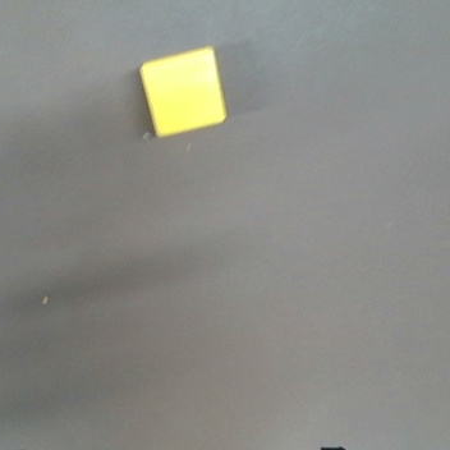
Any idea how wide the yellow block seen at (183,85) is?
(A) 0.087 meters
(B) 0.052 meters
B
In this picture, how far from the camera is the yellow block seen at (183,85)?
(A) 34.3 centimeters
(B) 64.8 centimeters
A
